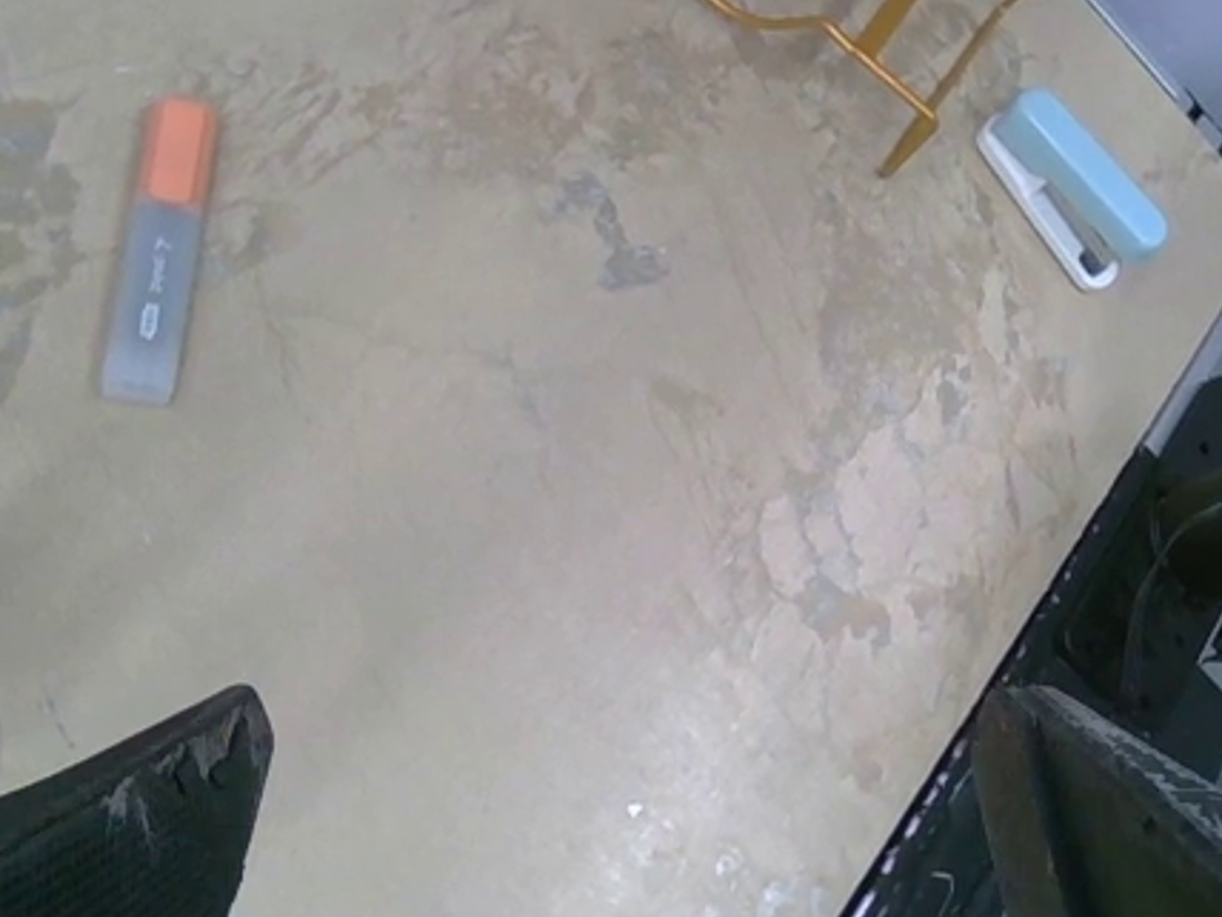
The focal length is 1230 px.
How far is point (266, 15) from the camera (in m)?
0.489
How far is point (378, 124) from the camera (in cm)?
49.9
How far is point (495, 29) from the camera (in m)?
0.533
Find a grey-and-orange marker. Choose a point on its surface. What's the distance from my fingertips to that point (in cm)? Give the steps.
Where the fingertips would meet: at (647, 714), depth ≈ 14.8 cm
Grey-and-orange marker: at (175, 152), depth ≈ 44.4 cm
Forward = object depth - fingertip depth = 44.4 - 14.8 = 29.6 cm
Right of the fingertips ≈ -18.8 cm
Down from the fingertips ≈ -15.3 cm
Distance = sqrt(forward^2 + right^2 + down^2) = sqrt(29.6^2 + (-18.8)^2 + (-15.3)^2) = 38.3 cm
